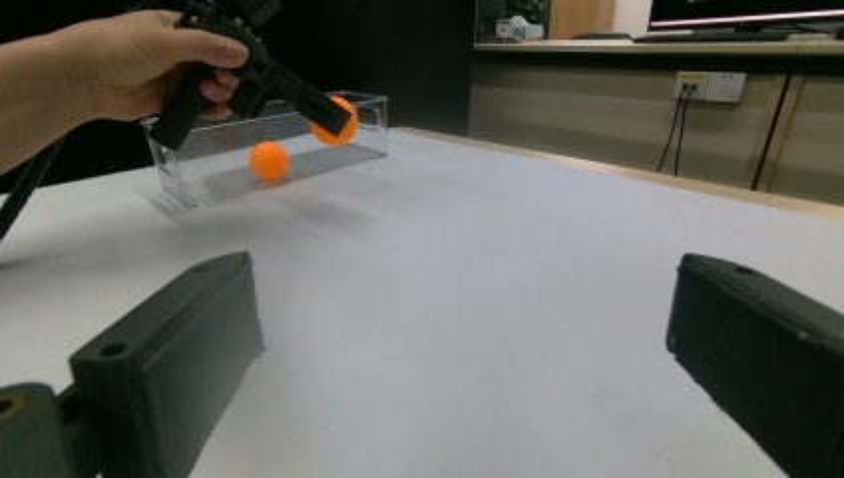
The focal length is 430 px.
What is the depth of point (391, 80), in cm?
106.1
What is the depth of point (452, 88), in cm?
124.7
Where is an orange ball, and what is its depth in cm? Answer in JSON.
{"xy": [267, 156], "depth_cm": 44.1}
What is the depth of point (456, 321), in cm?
24.2
